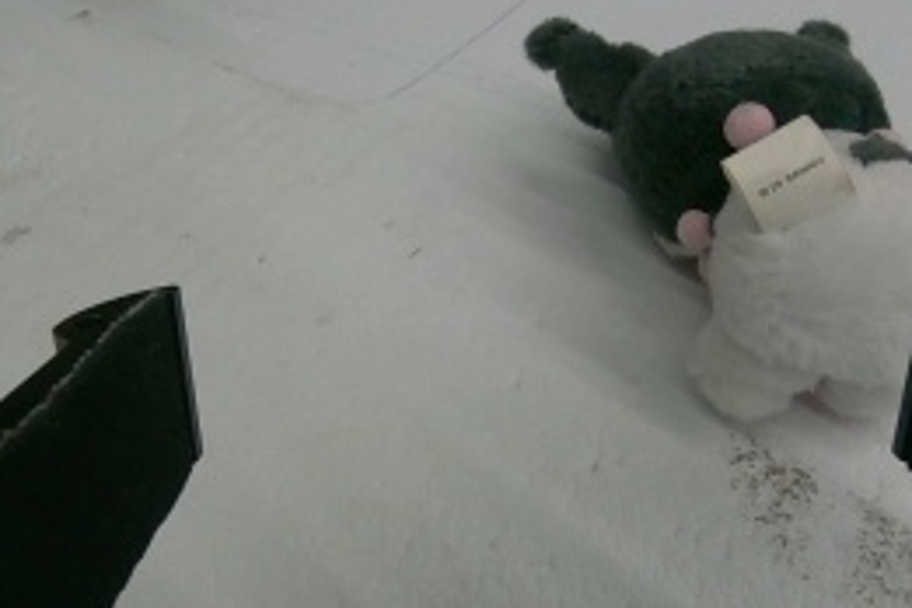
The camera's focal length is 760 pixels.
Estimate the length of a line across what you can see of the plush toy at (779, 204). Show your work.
Physical size: about 9.3 cm
Edge pixels: (695, 42), (886, 411)
Apparent size = sqrt((886 - 695)^2 + (411 - 42)^2) = 416 px
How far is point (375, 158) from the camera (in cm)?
24.2
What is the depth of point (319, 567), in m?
0.153
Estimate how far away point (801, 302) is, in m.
0.138
